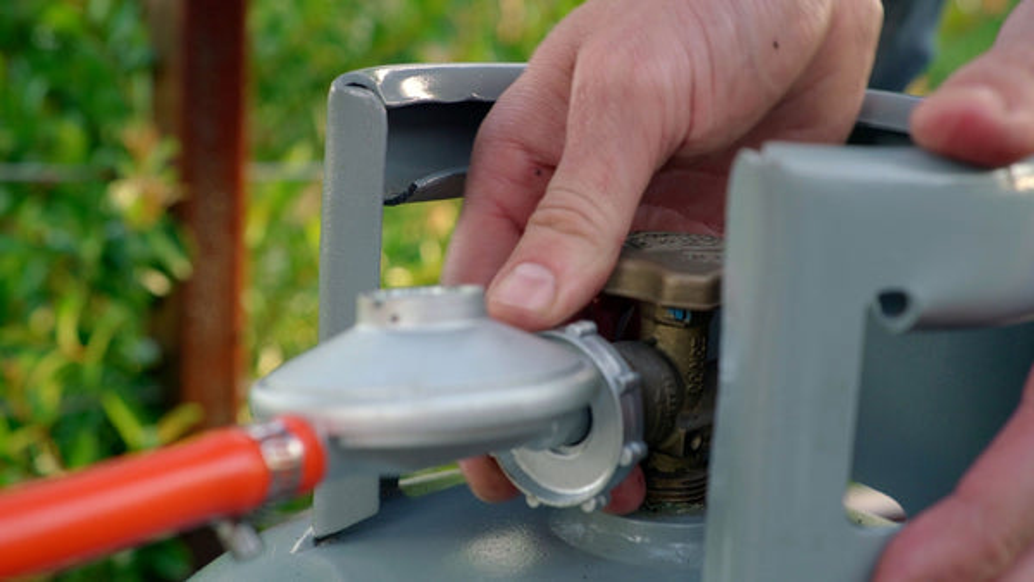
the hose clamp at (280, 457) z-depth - 16.5 in
